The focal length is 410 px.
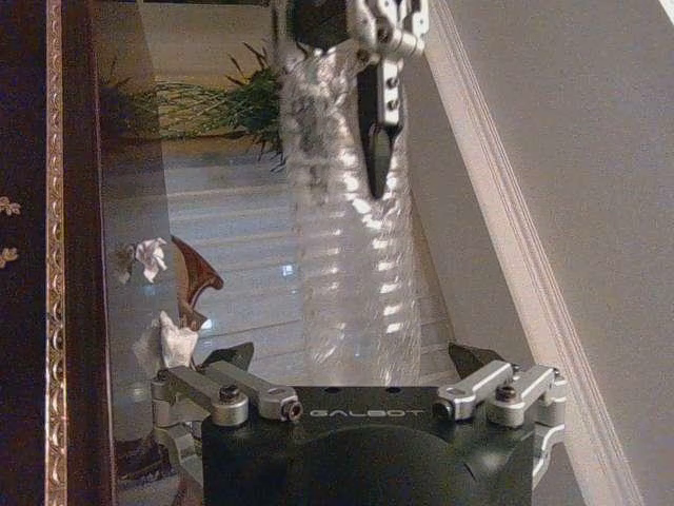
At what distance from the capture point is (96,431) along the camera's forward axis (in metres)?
0.274

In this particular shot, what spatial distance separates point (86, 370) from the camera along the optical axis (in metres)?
0.285

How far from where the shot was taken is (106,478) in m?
0.268
